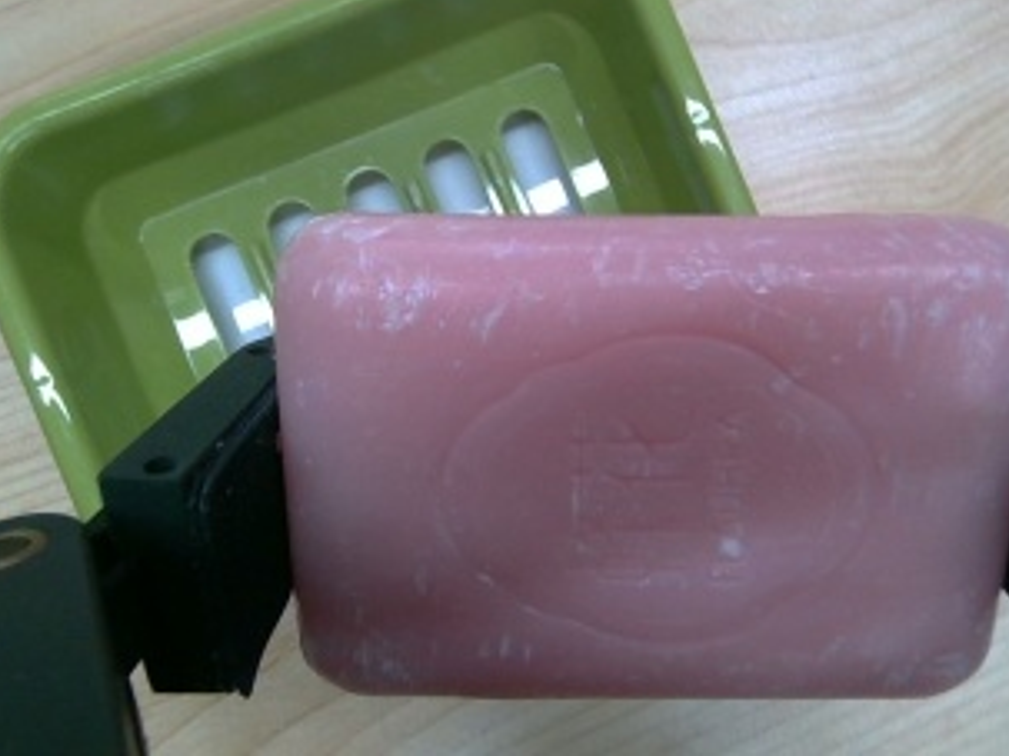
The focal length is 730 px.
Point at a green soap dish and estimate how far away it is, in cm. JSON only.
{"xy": [161, 164], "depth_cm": 14.2}
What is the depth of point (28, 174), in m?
0.126
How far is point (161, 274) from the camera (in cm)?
14.8
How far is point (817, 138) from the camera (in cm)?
16.5
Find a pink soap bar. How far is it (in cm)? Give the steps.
Position in the image: (657, 427)
Edge pixels: (659, 218), (659, 694)
Apparent span = 694 - 218 = 476 px
Physical span ≈ 4.9 cm
Depth = focal length · physical span / apparent span = 730 · 4.9 / 476 = 7.5 cm
